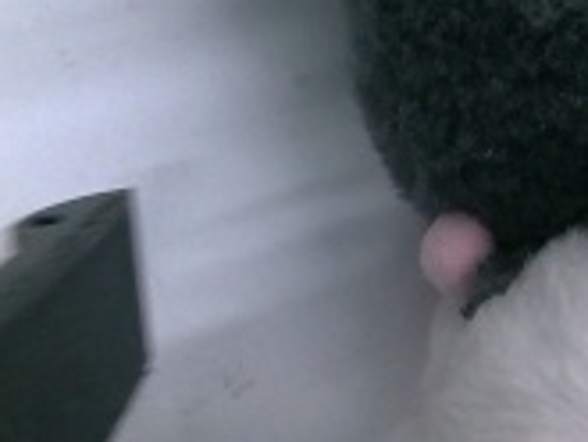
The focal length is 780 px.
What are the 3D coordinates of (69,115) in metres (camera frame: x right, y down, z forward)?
(-0.033, -0.016, 0.119)

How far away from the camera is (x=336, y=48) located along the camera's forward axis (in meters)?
0.12

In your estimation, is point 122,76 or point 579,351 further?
point 122,76

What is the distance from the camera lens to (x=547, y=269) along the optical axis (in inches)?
2.54

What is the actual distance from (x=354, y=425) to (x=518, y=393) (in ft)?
0.17

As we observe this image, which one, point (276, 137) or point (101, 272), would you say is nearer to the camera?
point (101, 272)

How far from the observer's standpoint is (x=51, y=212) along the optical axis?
0.326ft

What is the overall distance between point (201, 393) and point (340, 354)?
0.02m

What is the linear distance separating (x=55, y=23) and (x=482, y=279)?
3.20 inches

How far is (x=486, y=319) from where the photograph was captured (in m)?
0.07

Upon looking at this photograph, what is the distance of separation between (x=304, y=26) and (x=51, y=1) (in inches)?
1.52

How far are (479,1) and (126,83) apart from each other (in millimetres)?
68

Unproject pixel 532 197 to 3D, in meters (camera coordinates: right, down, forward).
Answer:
(0.021, -0.002, 0.066)

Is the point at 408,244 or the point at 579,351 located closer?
the point at 579,351

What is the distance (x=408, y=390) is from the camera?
0.354 ft

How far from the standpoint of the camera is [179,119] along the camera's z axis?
0.383ft

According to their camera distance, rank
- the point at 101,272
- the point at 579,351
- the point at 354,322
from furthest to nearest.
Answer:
the point at 354,322 > the point at 101,272 > the point at 579,351

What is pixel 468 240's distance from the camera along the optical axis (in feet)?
0.24

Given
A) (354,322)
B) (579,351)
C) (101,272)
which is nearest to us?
(579,351)

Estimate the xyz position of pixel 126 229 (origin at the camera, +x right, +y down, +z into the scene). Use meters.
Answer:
(-0.019, 0.001, 0.094)

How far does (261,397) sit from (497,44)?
0.07m

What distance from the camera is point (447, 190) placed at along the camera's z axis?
0.07 metres

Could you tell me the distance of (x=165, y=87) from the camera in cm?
11.8
